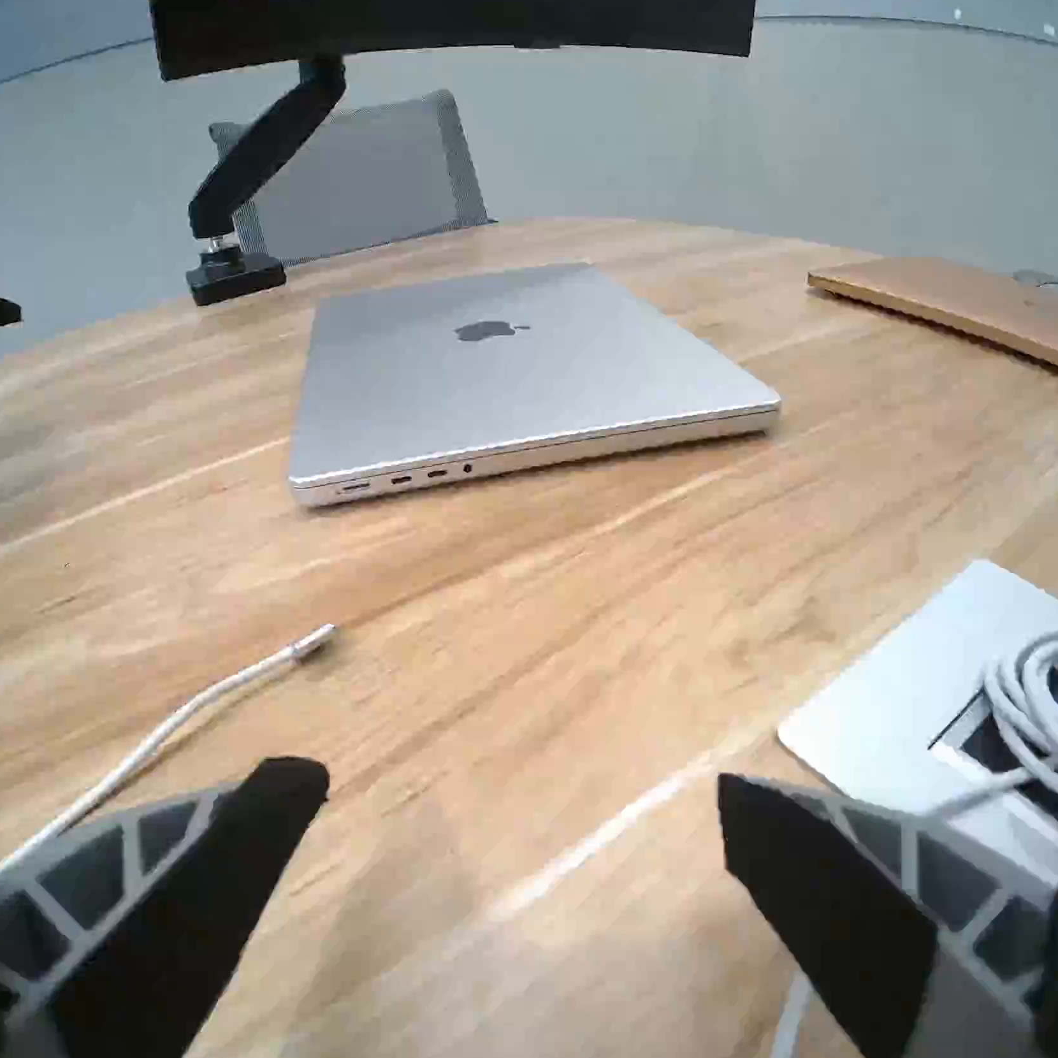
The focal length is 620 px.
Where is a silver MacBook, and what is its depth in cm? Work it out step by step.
Position in the image: (458, 380)
Endpoints: (299, 406), (697, 338)
Span in pixels = √((697 - 299)² + (406 - 338)²) = 404 px
True span ≈ 21.6 cm
Depth = focal length × true span / span in pixels = 620 × 21.6 / 404 = 33.1 cm
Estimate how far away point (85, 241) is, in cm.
140.0
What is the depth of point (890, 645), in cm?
17.6
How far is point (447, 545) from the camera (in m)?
0.231
